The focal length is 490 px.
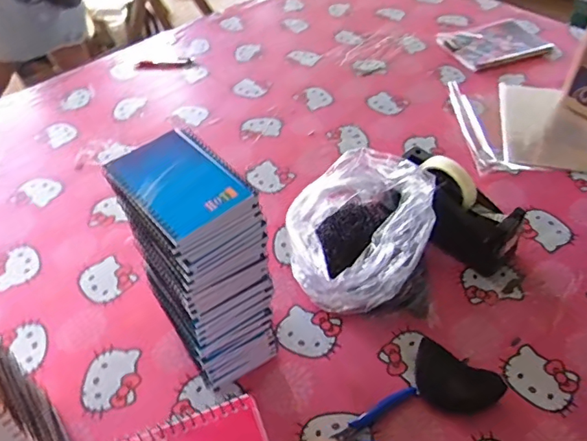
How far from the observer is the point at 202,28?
1259 mm

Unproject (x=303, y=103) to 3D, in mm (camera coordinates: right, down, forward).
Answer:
(21, -244, 1026)

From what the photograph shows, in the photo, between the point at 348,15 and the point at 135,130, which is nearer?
the point at 135,130

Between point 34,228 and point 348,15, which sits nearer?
point 34,228

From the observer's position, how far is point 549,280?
706mm

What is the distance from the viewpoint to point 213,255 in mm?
449

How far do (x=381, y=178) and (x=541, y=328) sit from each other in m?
0.29

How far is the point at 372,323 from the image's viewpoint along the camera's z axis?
669 millimetres

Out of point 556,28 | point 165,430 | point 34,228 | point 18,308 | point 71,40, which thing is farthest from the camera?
point 71,40

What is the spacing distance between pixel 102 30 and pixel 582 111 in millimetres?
2083

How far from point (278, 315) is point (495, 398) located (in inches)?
11.31

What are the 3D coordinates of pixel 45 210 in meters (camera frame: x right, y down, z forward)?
(-0.419, -0.017, 0.832)

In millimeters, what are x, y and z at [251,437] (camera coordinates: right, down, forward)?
(-26, 131, 297)

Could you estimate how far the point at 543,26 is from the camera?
1220 mm

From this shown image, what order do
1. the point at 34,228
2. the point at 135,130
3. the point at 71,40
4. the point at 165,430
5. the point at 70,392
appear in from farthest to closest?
the point at 71,40 → the point at 135,130 → the point at 34,228 → the point at 70,392 → the point at 165,430

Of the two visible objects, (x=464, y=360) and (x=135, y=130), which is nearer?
(x=464, y=360)

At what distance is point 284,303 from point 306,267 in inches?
4.53

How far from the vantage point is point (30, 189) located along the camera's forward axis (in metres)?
0.86

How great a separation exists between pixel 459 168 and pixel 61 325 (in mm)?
592

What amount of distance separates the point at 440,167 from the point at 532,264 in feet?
0.66

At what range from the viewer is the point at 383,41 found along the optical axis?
1.19m

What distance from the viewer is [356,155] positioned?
675mm

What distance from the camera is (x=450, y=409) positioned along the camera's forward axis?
1.904 ft
